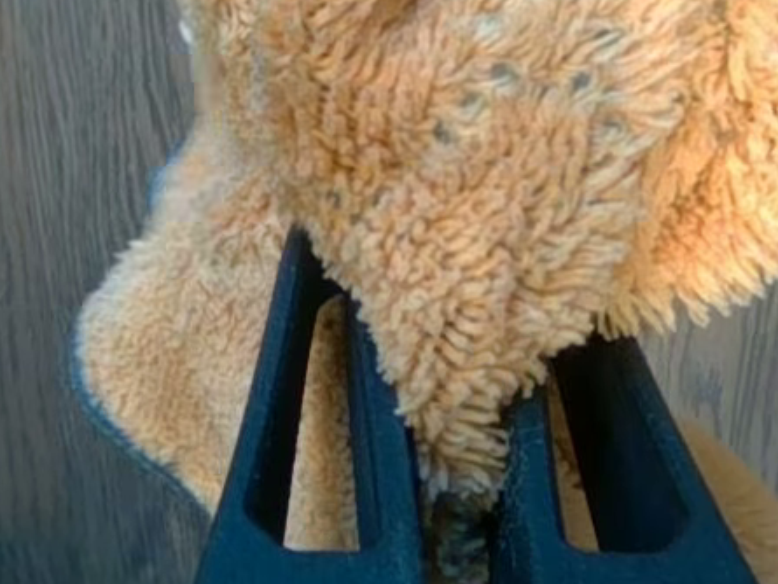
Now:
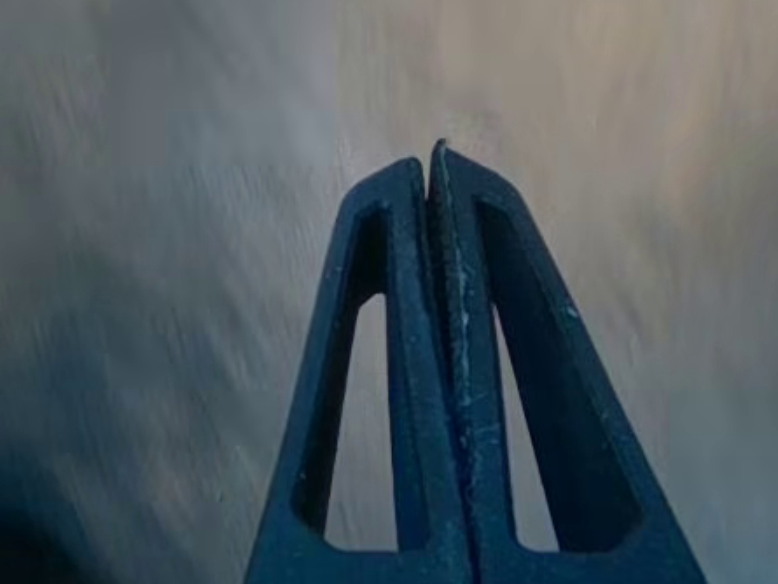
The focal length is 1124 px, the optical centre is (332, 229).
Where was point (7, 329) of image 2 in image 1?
[84, 497]
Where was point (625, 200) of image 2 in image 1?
[676, 363]
